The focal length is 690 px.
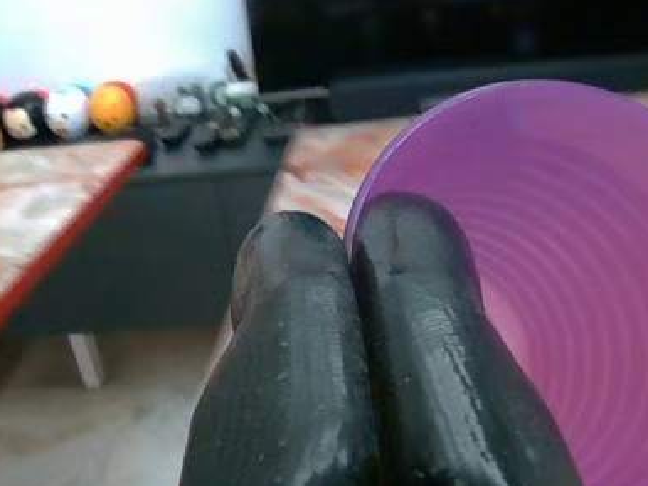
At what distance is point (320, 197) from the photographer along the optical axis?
64.4 cm

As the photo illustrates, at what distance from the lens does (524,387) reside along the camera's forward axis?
0.218 ft

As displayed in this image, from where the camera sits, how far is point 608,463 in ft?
0.423

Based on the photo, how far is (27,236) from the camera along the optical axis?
0.645 metres

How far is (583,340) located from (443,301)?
8.5cm

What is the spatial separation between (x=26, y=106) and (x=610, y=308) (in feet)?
5.357

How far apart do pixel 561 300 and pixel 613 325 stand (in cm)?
1.2

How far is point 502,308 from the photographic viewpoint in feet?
0.517

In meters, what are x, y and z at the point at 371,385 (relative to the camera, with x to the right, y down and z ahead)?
(0.005, 0.014, 0.070)

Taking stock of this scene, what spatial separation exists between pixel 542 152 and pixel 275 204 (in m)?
0.522

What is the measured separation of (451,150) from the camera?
0.131 meters

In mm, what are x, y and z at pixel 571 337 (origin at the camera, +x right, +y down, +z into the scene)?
(53, 20, 149)

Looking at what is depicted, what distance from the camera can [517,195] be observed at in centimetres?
14.3

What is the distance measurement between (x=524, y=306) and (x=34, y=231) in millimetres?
601

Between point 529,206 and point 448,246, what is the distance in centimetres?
6.0

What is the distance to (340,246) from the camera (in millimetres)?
96

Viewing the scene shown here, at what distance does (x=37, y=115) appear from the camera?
1.561m

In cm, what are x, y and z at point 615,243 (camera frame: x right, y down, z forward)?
(5.9, 0.0, 13.8)
